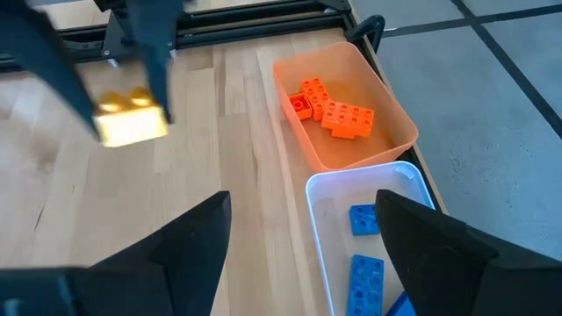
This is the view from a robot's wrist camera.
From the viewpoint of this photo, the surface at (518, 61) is 152.8 centimeters away.
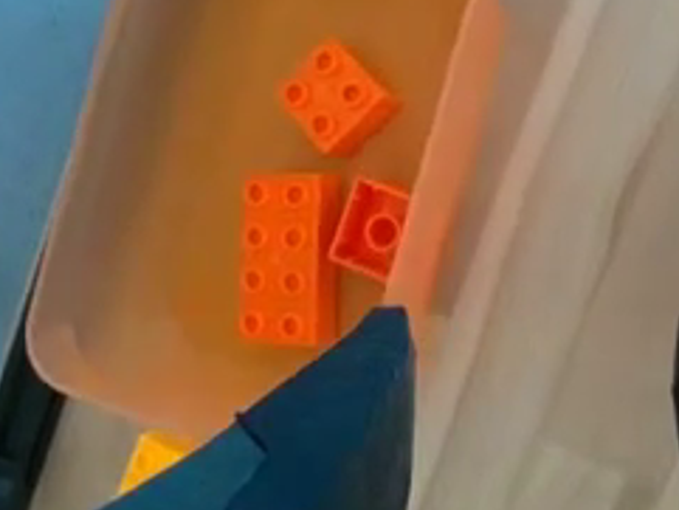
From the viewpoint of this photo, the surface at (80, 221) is 35.8 centimeters away.
